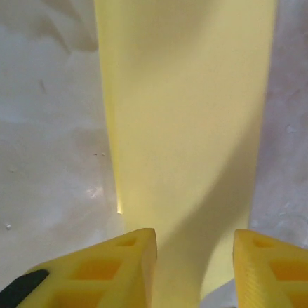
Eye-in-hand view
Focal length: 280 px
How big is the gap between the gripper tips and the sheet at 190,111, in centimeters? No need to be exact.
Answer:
7
